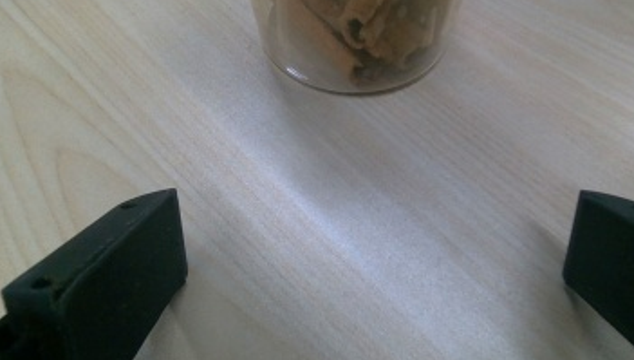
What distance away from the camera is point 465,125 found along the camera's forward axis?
0.114 meters

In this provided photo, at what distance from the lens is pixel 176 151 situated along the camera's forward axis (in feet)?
0.376

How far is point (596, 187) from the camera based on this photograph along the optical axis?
0.337 ft

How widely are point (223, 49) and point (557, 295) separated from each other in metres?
0.121

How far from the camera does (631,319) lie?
0.220ft

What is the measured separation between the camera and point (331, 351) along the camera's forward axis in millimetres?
88

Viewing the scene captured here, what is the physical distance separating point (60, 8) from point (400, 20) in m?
0.123

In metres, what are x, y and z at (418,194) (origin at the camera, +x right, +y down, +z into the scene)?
(0.027, 0.004, 0.105)

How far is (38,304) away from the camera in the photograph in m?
0.052

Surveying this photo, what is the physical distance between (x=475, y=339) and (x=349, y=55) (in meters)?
0.078

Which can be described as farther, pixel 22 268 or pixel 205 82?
pixel 205 82

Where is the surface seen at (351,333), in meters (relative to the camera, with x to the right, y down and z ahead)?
(0.008, 0.035, 0.090)

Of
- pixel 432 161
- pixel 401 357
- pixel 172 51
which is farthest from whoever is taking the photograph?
pixel 172 51

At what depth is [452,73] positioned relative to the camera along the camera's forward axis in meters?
0.123

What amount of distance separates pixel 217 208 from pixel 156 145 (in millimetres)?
29

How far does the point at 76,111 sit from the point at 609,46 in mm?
173

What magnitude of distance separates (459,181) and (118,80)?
0.109 m

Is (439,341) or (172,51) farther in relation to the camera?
(172,51)

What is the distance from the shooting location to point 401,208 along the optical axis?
103 mm

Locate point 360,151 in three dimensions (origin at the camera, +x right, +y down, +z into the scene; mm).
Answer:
(12, -8, 111)

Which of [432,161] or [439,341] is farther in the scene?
[432,161]

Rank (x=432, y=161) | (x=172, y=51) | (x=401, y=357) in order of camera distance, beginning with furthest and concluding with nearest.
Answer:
1. (x=172, y=51)
2. (x=432, y=161)
3. (x=401, y=357)

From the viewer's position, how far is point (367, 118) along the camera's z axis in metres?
0.116
